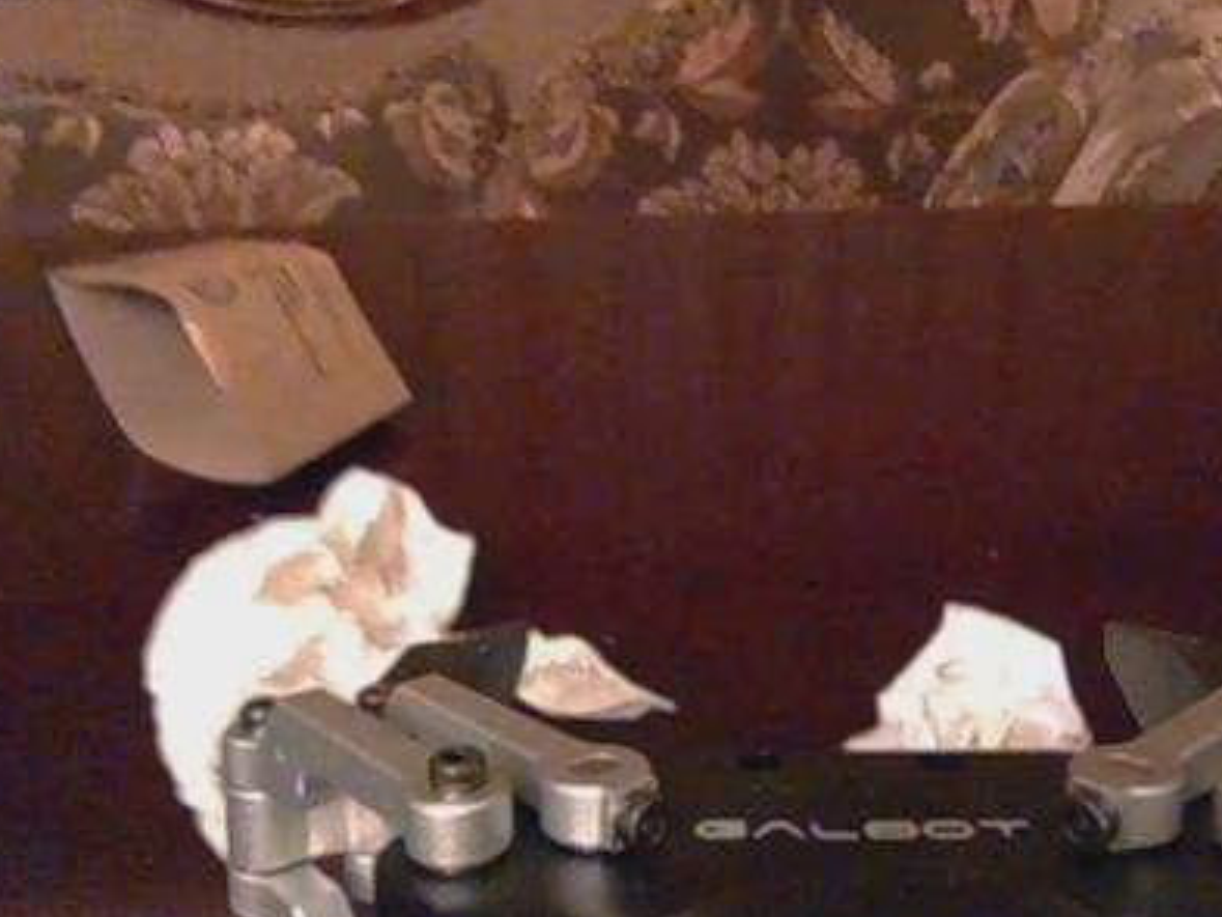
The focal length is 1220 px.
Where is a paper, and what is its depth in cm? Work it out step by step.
Location: (231, 355)
Opposite edges: (110, 404), (339, 279)
Span in pixels = sqrt((339 - 110)**2 + (404 - 279)**2) = 261 px
Real span ~ 7.7 cm
Distance from the camera = focal length * real span / span in pixels = 1220 * 7.7 / 261 = 36.0 cm
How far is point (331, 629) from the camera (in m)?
0.240
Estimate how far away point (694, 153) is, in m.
1.407
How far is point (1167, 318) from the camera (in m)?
0.445
